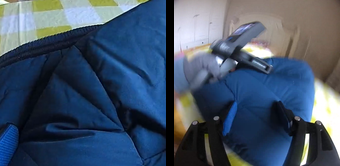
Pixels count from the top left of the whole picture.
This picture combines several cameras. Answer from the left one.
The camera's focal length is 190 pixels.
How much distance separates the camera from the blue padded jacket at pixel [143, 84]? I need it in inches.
The blue padded jacket at pixel [143, 84] sits about 4.1 inches away.
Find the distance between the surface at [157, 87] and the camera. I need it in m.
Its depth is about 0.106 metres.
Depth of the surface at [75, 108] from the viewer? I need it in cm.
Looks like 10.0 centimetres.
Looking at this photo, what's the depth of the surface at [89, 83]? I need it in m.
About 0.106 metres from the camera.
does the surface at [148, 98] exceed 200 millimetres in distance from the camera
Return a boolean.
False
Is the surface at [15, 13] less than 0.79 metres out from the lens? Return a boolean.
True
